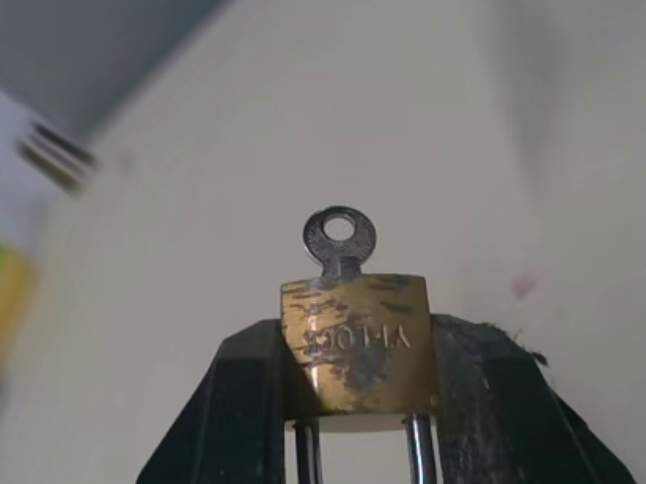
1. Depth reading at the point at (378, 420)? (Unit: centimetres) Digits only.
8.8
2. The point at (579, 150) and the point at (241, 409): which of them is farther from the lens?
point at (579, 150)
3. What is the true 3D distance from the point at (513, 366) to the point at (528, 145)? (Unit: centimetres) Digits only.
15.3
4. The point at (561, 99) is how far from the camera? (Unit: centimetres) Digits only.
21.2
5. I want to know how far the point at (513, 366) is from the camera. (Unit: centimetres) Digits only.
7.4
